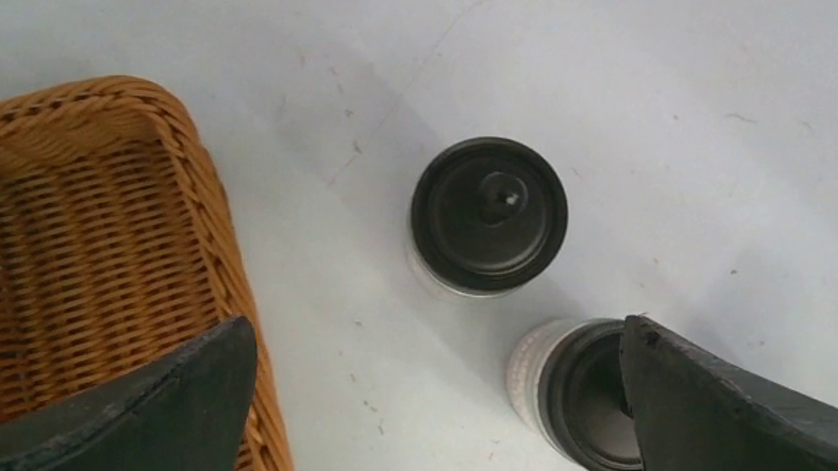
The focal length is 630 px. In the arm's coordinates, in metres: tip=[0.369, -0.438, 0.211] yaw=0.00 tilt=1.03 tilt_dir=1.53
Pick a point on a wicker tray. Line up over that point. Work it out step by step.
Wicker tray: at (41, 200)
Spot straight below the gripper: (419, 338)
Error right in the picture ~ -0.203 m
Error up in the picture ~ 0.074 m
Picture right, in the arm's axes = (cos(yaw), sin(yaw)) = (cos(0.00), sin(0.00)) = (1.000, 0.000)
Picture up, in the arm's axes = (-sin(yaw), cos(yaw)) = (0.000, 1.000)
Move = error right * picture right + error up * picture up = -0.203 * (1.000, 0.000) + 0.074 * (0.000, 1.000) = (-0.203, 0.074) m
New position = tip + move = (0.369, -0.438) + (-0.203, 0.074) = (0.166, -0.364) m
Distance to move = sqrt((-0.203)**2 + 0.074**2) = 0.216 m
Lined up before the move (within 0.02 m)? 0.216 >= 0.02, so no
